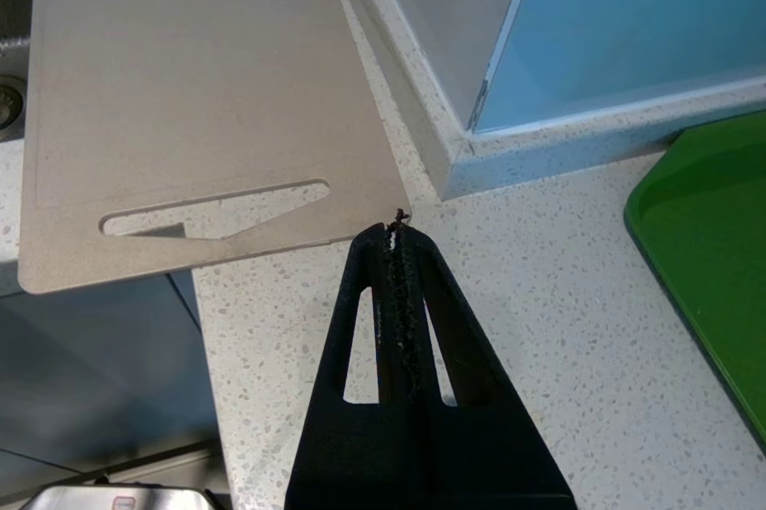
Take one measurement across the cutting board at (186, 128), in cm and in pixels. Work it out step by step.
Real size ~ 25.6 cm
Edge pixels: (27, 128), (382, 128)
Size in the image = 382 - 27 = 355 px
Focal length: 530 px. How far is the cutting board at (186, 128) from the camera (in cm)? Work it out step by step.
Depth = focal length * real size / size in the image = 530 * 25.6 / 355 = 38.2 cm
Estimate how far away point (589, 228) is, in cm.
35.8
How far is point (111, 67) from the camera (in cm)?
40.8
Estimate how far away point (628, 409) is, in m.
0.30
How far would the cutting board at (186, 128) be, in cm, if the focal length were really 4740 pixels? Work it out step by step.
Depth = focal length * real size / size in the image = 4740 * 25.6 / 355 = 341.8 cm
